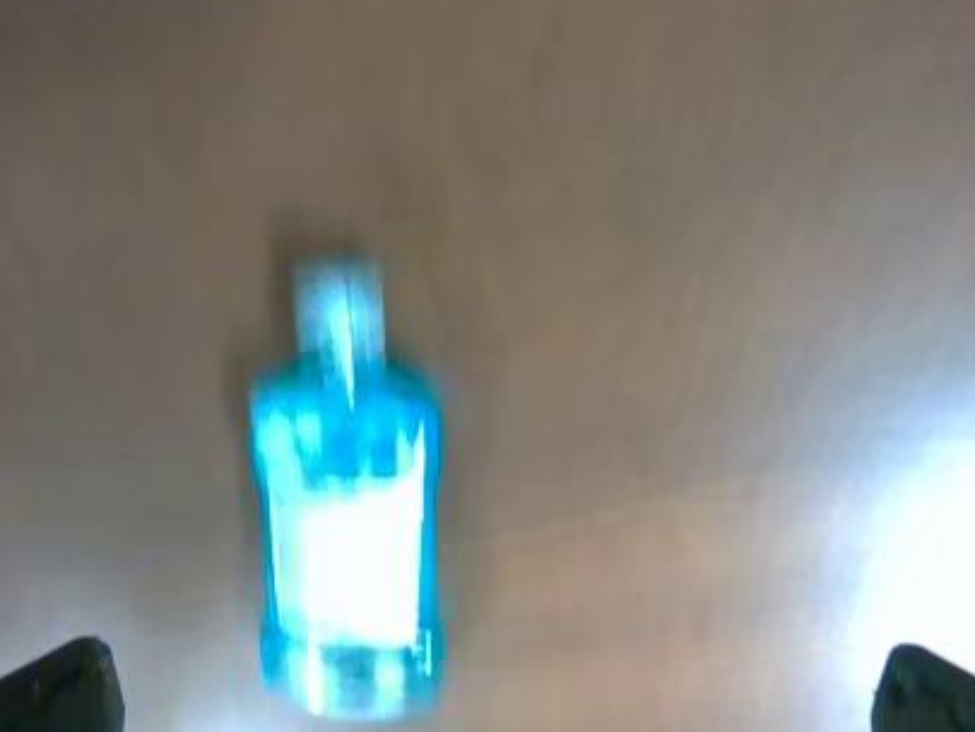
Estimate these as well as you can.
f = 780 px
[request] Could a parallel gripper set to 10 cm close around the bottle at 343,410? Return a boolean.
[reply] True
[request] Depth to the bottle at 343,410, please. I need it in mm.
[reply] About 306 mm.
